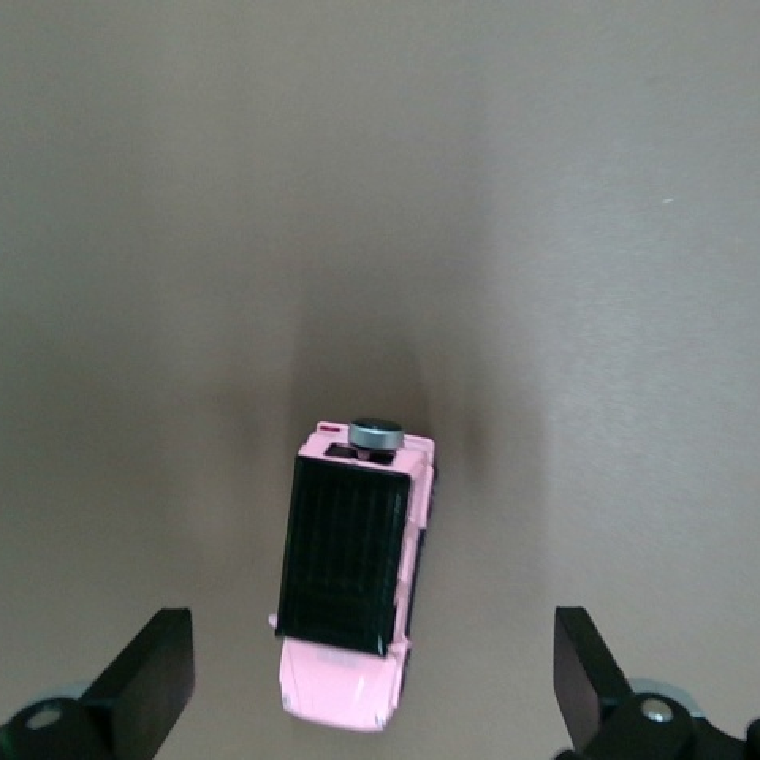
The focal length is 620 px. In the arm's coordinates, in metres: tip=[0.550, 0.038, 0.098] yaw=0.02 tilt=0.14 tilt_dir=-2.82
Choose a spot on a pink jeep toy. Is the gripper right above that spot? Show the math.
Pink jeep toy: pixel (364, 474)
Going straight down, the gripper lands at: (407, 538)
Error right in the picture ≈ -0.015 m
Error up in the picture ≈ 0.024 m
Picture right, in the arm's axes = (cos(yaw), sin(yaw)) = (cos(0.02), sin(0.02)) = (1.000, 0.020)
Picture up, in the arm's axes = (-sin(yaw), cos(yaw)) = (-0.020, 1.000)
Move = error right · picture right + error up · picture up = -0.015 · (1.000, 0.020) + 0.024 · (-0.020, 1.000) = (-0.015, 0.024) m
New position = tip + move = (0.550, 0.038) + (-0.015, 0.024) = (0.535, 0.062) m
Distance to move = √((-0.015)² + 0.024²) = 0.028 m
Lined up (within 0.02 m)? 0.028 ≥ 0.02, so no
